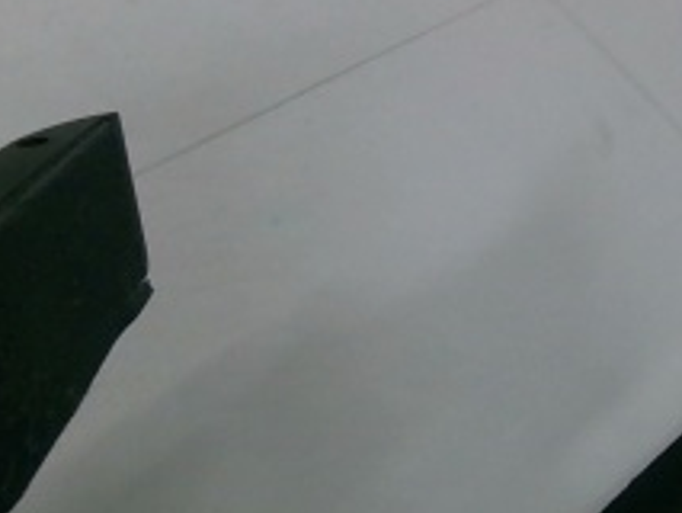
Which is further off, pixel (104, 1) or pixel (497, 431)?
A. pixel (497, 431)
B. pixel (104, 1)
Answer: B. pixel (104, 1)
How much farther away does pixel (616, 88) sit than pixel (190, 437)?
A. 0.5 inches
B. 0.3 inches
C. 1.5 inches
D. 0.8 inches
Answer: C. 1.5 inches
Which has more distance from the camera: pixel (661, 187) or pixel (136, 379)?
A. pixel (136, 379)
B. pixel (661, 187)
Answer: B. pixel (661, 187)
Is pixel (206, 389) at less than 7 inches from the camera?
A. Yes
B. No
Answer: A. Yes
